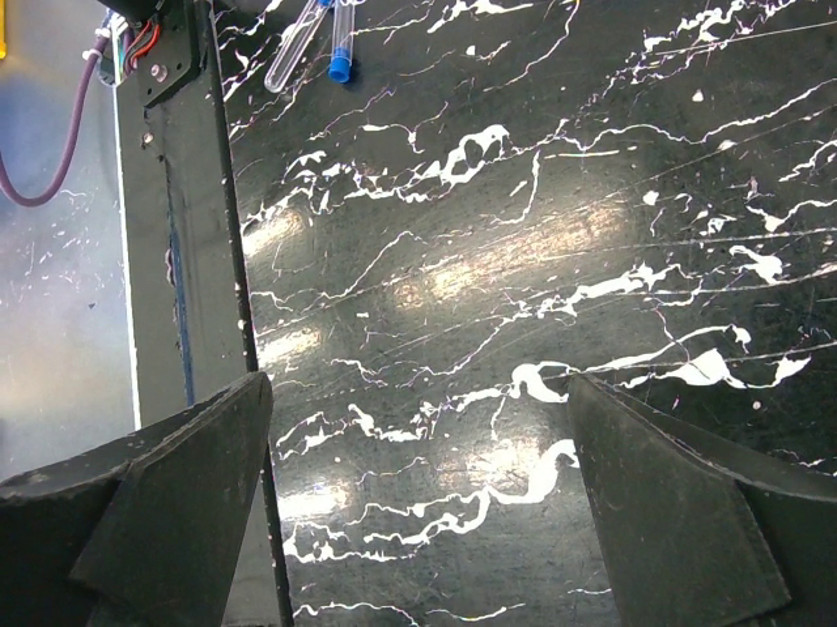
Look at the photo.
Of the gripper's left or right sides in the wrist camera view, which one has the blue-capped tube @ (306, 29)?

left

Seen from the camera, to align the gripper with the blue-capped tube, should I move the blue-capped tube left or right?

right

